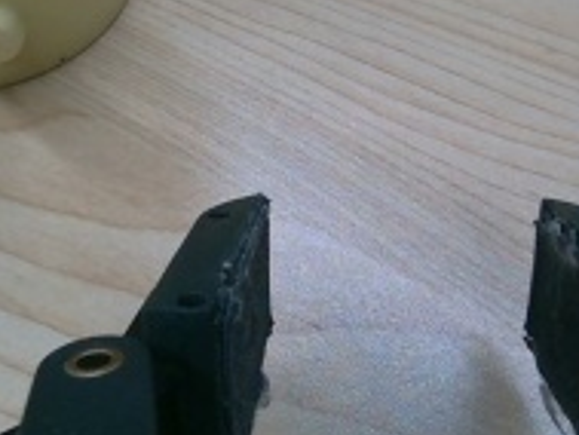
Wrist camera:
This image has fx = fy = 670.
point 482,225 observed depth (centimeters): 13.1
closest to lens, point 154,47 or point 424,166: point 424,166
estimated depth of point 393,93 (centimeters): 15.1
